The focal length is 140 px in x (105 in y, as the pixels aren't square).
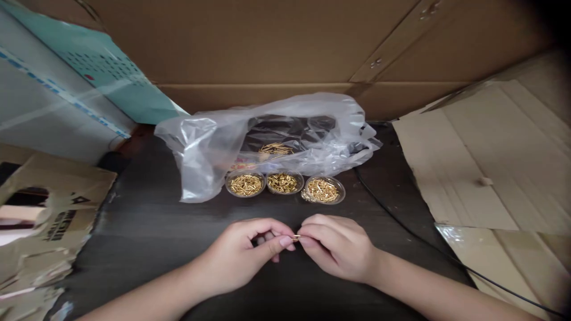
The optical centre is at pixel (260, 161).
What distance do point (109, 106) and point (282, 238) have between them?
1.573ft

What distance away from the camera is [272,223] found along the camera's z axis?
7.42 inches

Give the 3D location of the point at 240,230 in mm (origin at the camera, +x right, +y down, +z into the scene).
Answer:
(-25, 113, 178)

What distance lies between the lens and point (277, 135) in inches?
14.16

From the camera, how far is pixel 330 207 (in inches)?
11.02

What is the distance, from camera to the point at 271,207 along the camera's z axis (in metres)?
0.273

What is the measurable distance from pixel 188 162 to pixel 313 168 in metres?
0.235

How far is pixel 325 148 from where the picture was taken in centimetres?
31.6

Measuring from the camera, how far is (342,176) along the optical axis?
328 mm

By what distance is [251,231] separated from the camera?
0.179 metres

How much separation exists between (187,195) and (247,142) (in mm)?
235

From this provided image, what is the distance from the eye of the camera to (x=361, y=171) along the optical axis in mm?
342

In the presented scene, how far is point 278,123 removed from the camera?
36.2 centimetres

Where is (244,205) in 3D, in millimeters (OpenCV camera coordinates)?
(-30, 108, 273)

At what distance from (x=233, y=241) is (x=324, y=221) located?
0.113 metres

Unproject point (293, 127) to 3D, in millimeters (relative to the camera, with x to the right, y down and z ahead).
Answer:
(85, -118, 368)
